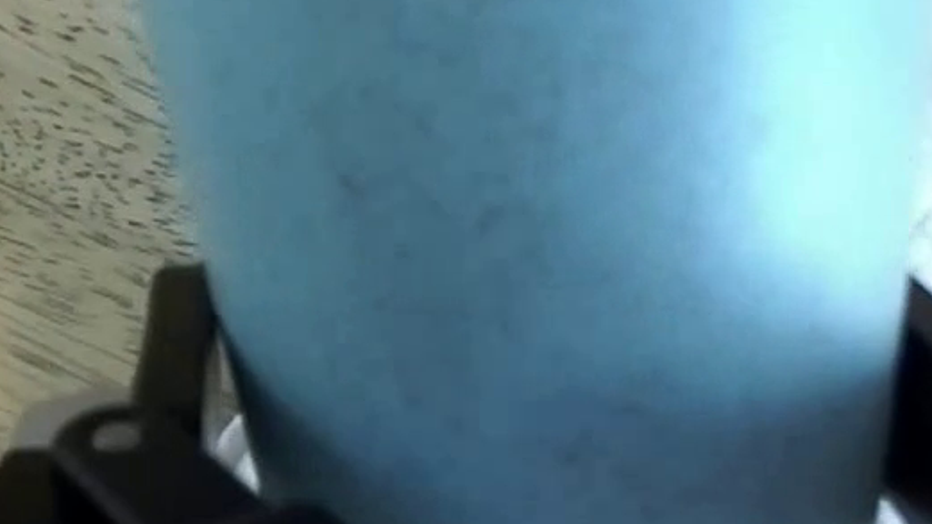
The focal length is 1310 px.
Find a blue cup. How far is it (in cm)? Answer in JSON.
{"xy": [544, 106], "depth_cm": 11.2}
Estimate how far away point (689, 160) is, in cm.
11.4
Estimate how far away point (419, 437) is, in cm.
12.8
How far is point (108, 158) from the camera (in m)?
0.26
